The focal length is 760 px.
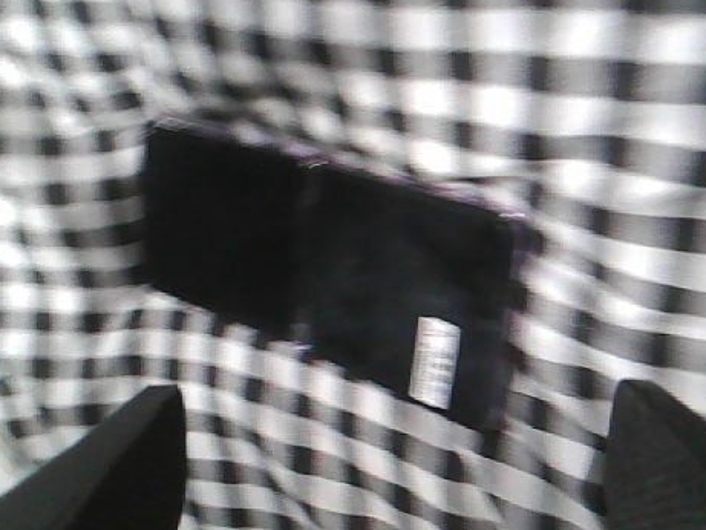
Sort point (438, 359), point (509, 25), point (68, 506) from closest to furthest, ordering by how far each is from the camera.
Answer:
point (68, 506)
point (509, 25)
point (438, 359)

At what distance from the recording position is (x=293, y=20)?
0.224 metres

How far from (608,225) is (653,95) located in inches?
1.50

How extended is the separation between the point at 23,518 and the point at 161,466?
0.029 m

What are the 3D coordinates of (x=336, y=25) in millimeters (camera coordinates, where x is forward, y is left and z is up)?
(216, 5, 68)

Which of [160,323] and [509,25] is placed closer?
[509,25]

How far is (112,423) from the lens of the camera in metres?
0.102

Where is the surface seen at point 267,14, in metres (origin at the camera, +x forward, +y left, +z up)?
(0.228, 0.025, 0.075)

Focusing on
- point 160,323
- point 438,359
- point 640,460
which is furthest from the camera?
point 160,323

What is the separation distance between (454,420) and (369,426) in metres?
0.035

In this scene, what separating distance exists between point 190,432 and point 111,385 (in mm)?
43

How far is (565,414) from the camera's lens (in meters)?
0.234

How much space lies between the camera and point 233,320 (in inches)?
11.91

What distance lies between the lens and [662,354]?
8.44 inches

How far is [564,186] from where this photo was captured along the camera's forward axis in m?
0.211

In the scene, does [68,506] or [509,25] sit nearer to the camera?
[68,506]

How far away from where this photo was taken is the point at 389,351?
0.261 meters

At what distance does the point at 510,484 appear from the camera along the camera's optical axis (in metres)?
0.249

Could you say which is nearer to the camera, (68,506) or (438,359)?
(68,506)

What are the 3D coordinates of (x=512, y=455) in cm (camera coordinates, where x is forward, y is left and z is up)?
(24.7, -5.2, -6.2)

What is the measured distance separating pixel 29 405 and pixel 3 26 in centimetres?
16.1

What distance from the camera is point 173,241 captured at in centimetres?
30.6

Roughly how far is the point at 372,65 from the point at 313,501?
165 millimetres
